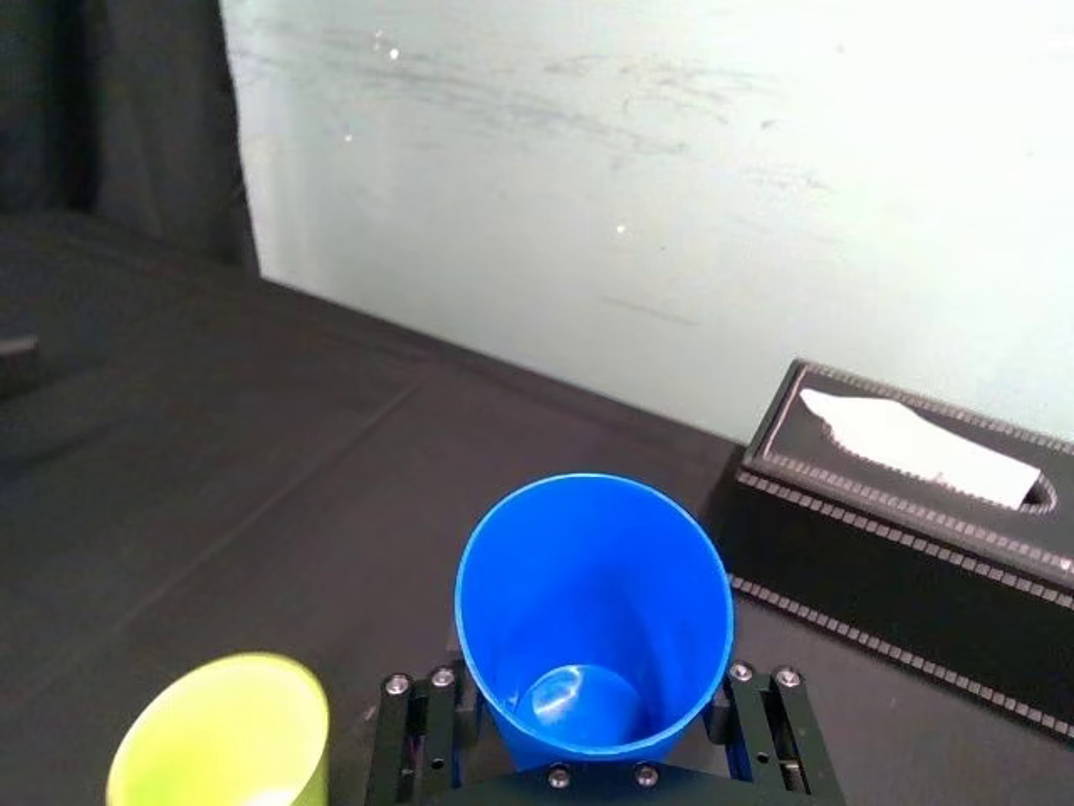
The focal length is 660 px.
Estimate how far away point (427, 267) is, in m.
0.916
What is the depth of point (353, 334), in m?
0.597
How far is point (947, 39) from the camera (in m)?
0.531
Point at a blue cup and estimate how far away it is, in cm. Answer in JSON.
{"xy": [596, 623], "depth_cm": 18.7}
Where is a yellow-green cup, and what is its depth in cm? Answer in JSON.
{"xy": [220, 739], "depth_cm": 24.1}
